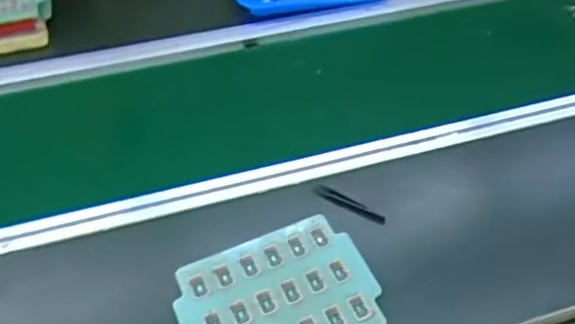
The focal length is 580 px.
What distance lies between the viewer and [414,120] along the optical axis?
1.320 m

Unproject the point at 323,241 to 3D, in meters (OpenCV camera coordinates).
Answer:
(0.046, 0.101, 0.728)

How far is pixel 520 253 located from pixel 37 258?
2.530 feet

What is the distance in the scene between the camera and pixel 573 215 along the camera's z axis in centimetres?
99.0

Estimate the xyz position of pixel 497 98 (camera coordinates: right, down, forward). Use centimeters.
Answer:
(48.8, -14.8, 132.3)

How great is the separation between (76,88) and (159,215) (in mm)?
404

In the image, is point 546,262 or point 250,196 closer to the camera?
point 250,196

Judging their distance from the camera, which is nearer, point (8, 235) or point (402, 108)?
point (8, 235)

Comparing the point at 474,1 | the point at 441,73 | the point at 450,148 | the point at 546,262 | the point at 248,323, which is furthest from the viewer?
the point at 441,73

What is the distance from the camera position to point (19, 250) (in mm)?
787

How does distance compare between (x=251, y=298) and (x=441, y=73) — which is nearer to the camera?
(x=251, y=298)

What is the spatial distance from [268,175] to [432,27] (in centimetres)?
51.8

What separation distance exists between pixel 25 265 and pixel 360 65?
2.340 feet

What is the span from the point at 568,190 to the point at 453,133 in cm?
26.7

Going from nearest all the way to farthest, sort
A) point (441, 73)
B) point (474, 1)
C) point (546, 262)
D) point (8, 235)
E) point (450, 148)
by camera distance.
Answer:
point (8, 235) → point (450, 148) → point (546, 262) → point (474, 1) → point (441, 73)

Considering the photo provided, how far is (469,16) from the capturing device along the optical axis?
1.136m

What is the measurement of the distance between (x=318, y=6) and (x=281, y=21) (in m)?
0.077

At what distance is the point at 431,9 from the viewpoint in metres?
1.097

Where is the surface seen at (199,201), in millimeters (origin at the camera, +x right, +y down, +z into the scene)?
(-119, 55, 818)

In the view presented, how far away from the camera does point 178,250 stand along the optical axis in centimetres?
83.0

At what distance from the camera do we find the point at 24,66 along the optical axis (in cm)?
104.5

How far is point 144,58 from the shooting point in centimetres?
106.3

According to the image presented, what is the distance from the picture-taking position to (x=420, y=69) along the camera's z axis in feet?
3.982
